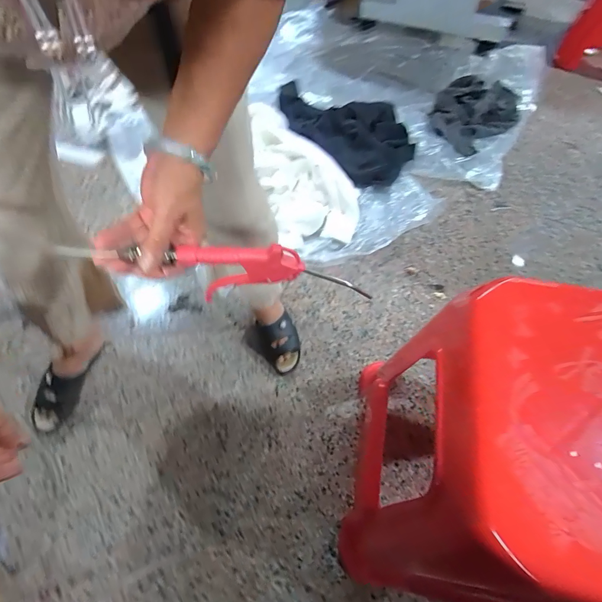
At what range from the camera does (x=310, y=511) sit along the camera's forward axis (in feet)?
2.435

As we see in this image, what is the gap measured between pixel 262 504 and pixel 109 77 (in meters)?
1.438

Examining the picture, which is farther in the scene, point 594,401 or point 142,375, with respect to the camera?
point 142,375

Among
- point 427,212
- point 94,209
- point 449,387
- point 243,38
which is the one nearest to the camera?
point 243,38

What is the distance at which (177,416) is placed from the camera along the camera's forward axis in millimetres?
838

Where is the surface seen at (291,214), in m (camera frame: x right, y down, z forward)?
(-0.029, -0.255, 1.085)

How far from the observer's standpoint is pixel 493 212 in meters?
1.151

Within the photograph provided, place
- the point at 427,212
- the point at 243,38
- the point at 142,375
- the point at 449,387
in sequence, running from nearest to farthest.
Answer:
the point at 243,38 → the point at 449,387 → the point at 142,375 → the point at 427,212

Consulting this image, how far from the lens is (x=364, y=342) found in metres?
0.926

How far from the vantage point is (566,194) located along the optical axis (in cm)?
127.4

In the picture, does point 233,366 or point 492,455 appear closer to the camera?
point 492,455

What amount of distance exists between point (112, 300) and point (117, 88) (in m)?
0.916

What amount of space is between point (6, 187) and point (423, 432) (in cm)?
84.5

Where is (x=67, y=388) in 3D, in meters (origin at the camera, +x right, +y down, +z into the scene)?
(-0.510, 0.192, 0.806)

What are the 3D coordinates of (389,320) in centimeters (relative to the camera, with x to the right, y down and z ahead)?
(23.0, 5.0, 96.0)

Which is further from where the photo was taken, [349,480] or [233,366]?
[233,366]

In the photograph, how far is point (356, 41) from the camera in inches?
62.12

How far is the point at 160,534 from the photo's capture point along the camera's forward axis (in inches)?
28.32

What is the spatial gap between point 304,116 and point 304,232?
0.543 m

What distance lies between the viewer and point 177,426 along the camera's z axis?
32.52 inches

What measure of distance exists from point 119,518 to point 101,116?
1.258 meters

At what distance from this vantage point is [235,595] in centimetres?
66.9

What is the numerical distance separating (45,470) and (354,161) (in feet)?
3.797
